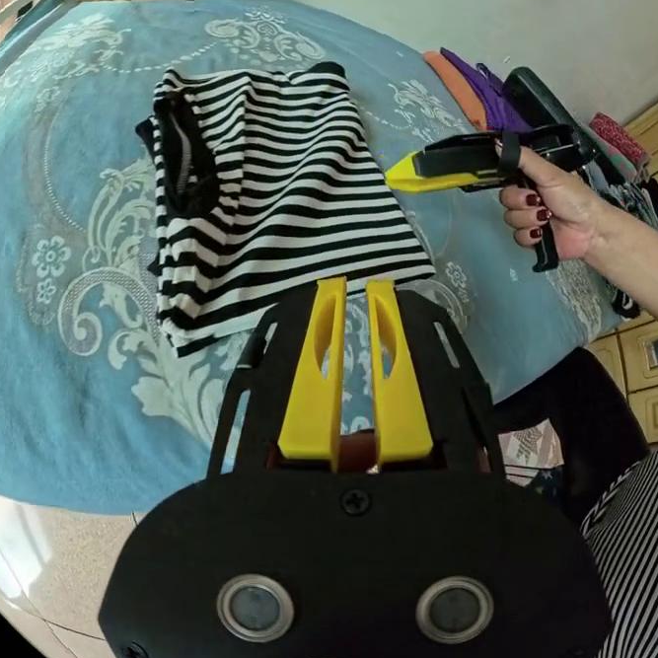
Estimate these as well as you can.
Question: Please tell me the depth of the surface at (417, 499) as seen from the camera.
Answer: 5.0 cm.

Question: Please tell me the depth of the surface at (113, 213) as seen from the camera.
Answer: 23.9 cm.

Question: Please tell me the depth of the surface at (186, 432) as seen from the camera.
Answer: 22.8 cm.

